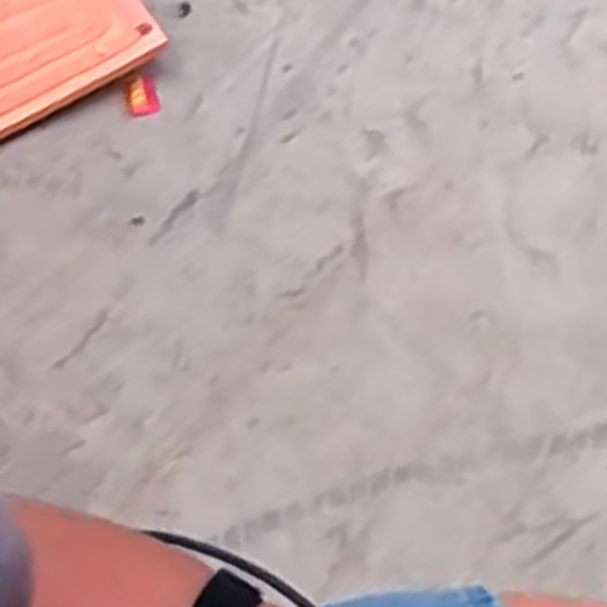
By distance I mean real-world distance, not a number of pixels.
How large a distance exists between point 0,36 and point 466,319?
70.1cm

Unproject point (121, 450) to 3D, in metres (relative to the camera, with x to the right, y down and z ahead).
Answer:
(-0.185, 0.147, 1.090)

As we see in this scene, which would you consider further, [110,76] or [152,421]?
[110,76]

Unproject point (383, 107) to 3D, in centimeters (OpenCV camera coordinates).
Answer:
(10.3, -25.5, 137.3)

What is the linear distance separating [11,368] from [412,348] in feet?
1.422

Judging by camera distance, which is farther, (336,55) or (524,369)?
(336,55)

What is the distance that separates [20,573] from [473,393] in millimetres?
793

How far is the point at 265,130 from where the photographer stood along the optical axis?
1338mm

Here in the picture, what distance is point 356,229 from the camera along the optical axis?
1252mm

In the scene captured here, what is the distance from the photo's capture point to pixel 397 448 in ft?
3.618

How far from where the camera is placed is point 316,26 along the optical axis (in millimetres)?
1448

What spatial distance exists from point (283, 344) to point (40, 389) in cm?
26.1

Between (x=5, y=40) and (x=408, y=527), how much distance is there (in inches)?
31.61

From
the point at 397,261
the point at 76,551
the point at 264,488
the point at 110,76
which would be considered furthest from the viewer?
the point at 110,76

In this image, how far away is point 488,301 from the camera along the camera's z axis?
119.9 centimetres

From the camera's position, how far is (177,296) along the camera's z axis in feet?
3.907

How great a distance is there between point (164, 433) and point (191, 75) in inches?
20.89

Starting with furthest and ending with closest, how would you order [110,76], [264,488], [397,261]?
1. [110,76]
2. [397,261]
3. [264,488]

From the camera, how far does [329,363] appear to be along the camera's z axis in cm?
115.2

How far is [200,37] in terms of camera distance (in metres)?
1.447

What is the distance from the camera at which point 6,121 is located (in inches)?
51.70

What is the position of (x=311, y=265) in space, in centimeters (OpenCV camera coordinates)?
(0.9, -4.4, 121.9)
